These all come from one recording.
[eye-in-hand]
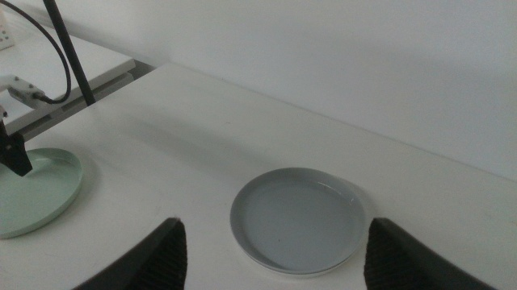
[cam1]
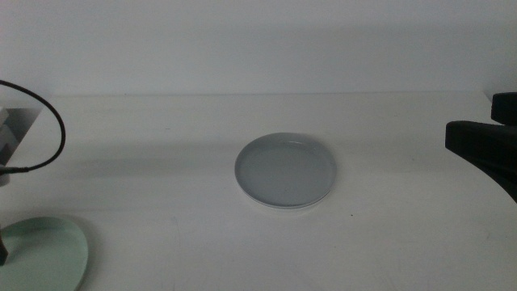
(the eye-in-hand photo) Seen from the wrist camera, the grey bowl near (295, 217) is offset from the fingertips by 43 millimeters right.
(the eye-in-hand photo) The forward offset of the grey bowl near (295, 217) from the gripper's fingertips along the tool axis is 348 millimeters.
